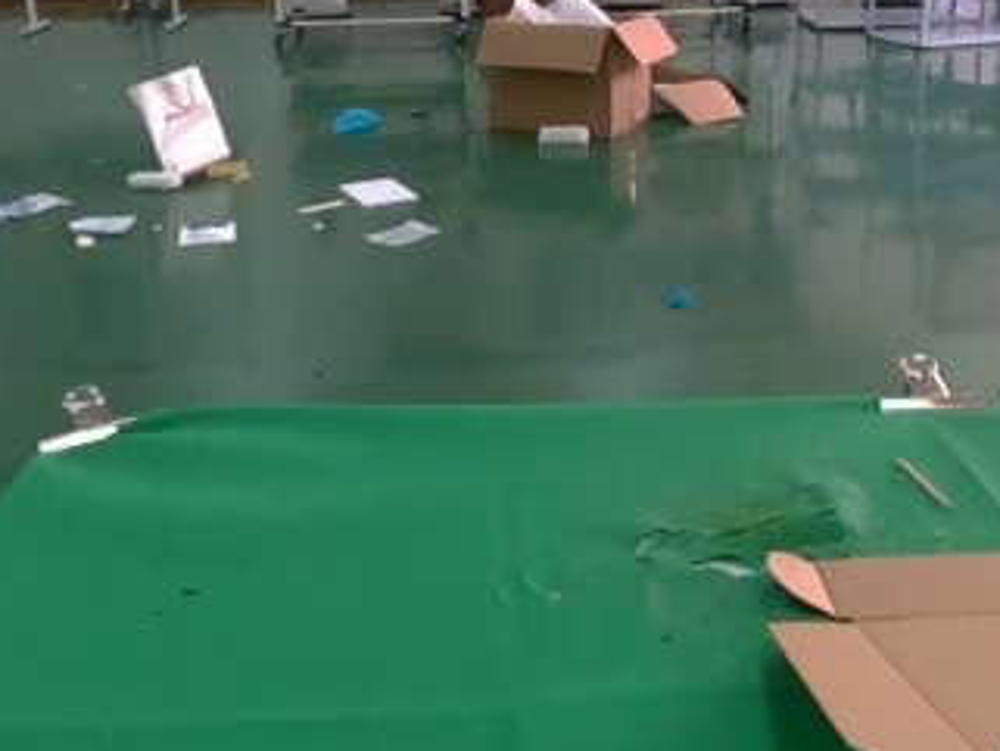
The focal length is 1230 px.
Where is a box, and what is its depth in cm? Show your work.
Pixel: (552, 73)
Endpoints: (484, 76), (649, 76)
Span in the image = 649 - 484 = 165 px
Real span ≈ 57.4 cm
Distance = focal length * real span / span in the image = 1230 * 57.4 / 165 = 427.9 cm
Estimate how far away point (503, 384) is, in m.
2.511
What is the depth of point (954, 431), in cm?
78.7
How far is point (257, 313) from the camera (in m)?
2.911
